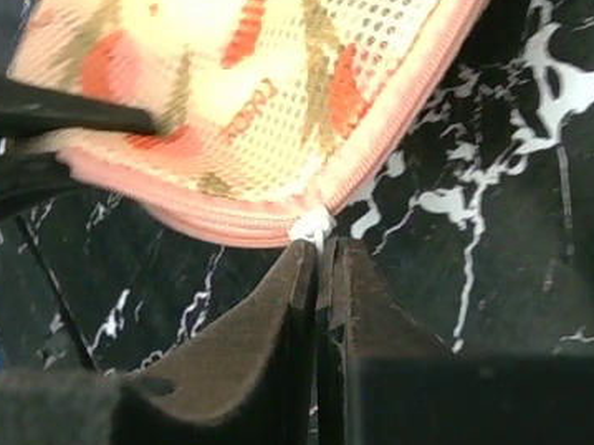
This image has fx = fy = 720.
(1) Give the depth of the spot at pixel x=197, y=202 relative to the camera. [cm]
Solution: 16.9 centimeters
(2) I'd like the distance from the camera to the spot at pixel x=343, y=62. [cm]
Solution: 16.2 centimeters
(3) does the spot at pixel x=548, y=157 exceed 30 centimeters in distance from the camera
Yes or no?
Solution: No
